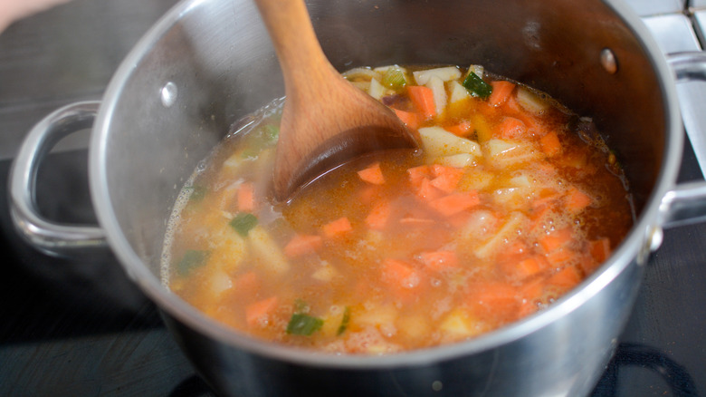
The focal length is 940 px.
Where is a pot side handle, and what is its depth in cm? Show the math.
Pixel: (27, 181)
Opposite edges: (49, 254), (54, 111)
Size in the image = sqrt((54 - 49)^2 + (254 - 111)^2) = 143 px
Actual size: about 5.5 cm
Depth = focal length * actual size / size in the image = 940 * 5.5 / 143 = 36.2 cm
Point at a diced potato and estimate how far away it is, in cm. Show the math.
Pixel: (445, 143)
Opposite edges: (419, 134), (480, 150)
Size in the image = sqrt((480 - 419)^2 + (150 - 134)^2) = 63 px
Actual size: about 3.2 cm
Depth = focal length * actual size / size in the image = 940 * 3.2 / 63 = 47.7 cm
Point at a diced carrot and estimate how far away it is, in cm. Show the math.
Pixel: (455, 202)
Opposite edges: (432, 208), (479, 197)
Size in the image = sqrt((479 - 432)^2 + (208 - 197)^2) = 48 px
Actual size: about 2.3 cm
Depth = focal length * actual size / size in the image = 940 * 2.3 / 48 = 45.0 cm
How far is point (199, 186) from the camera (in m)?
0.486
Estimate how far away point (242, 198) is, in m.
0.472
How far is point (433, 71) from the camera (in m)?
0.520
